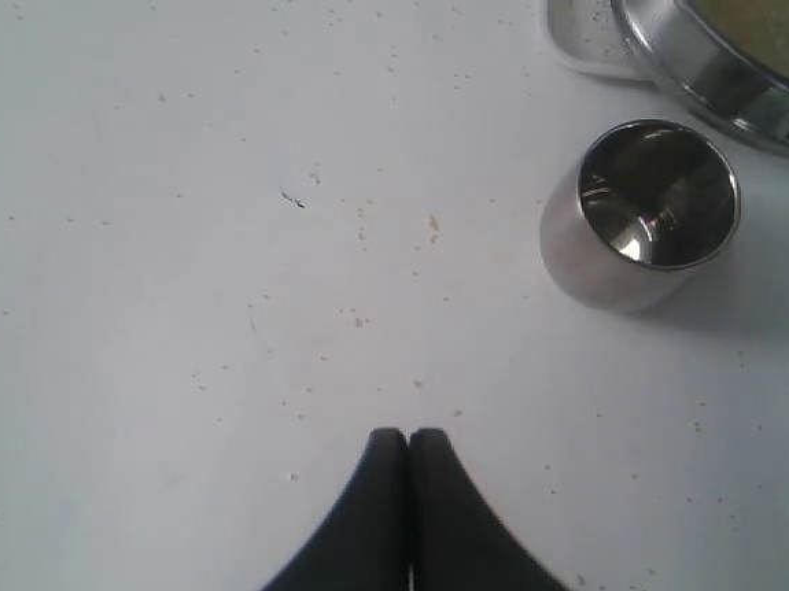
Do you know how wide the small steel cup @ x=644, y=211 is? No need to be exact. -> about 0.09 m
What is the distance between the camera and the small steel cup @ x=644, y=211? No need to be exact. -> about 0.33 m
